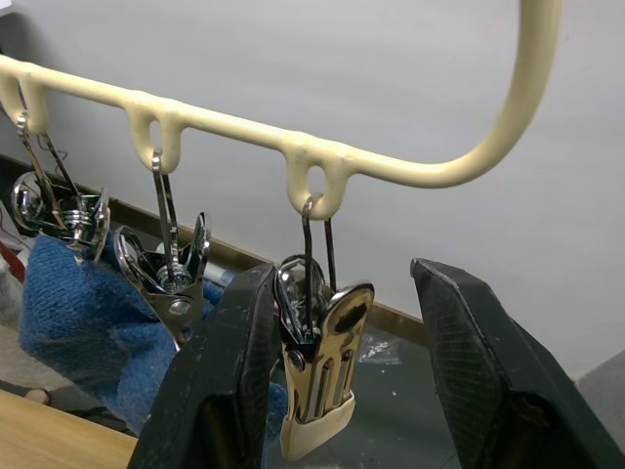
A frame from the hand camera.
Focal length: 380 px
How far back from the lens is the spot at (x=37, y=426)? A rough figure will do. Write numbers in words.
Answer:
Two hundred forty-five millimetres
From the camera, how far is the end clip at (x=317, y=366)? A rough figure will do. Write numbers in words.
Answer:
One hundred thirteen millimetres
how far away is the end clip at (x=317, y=366) from the spot at (x=499, y=438)
A rough figure will do. Write numbers in words.
Answer:
Fifty-nine millimetres
How far into the scene is the spot at (x=509, y=104), counting from the camera? A rough figure will do. Write numbers in words.
Answer:
Seventy-nine millimetres
